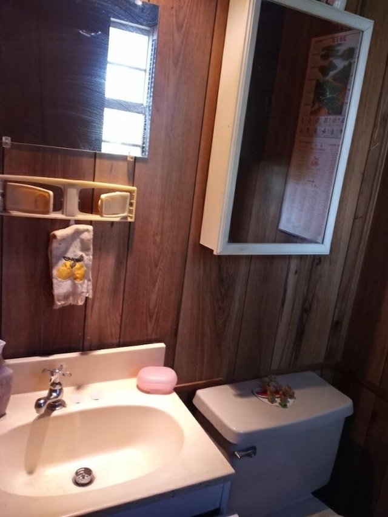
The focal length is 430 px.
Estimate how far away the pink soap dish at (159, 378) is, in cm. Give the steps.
Edges: (136, 380), (177, 380)
Physical span ≈ 11.2 cm
Apparent span = 177 − 136 = 41 px
Distance = focal length × physical span / apparent span = 430 × 11.2 / 41 = 117.5 cm
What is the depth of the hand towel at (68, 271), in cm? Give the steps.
Edges: (71, 225), (71, 305)
Physical span ≈ 19.4 cm
Apparent span = 305 − 225 = 80 px
Distance = focal length × physical span / apparent span = 430 × 19.4 / 80 = 104.3 cm
